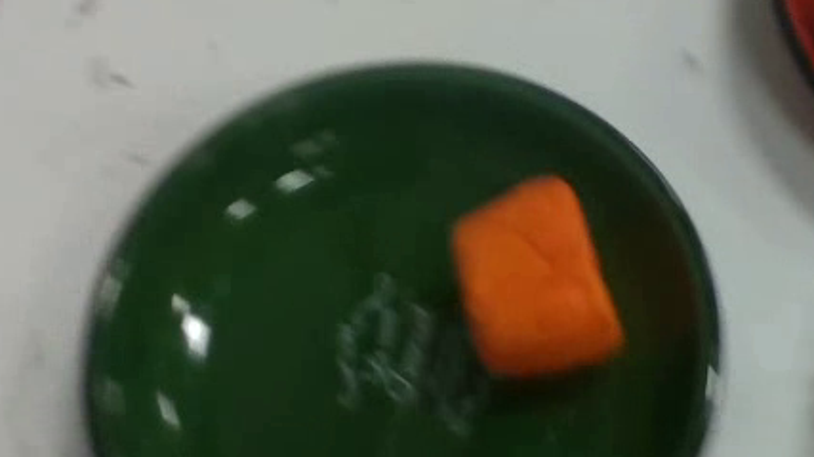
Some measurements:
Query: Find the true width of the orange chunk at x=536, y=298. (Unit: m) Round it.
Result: It's about 0.05 m across.
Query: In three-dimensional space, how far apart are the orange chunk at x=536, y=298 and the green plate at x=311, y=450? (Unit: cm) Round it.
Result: 10 cm or so.
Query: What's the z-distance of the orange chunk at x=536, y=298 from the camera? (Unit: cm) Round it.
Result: 38 cm or so.
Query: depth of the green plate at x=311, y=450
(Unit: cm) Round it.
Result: The green plate at x=311, y=450 sits about 42 cm away.
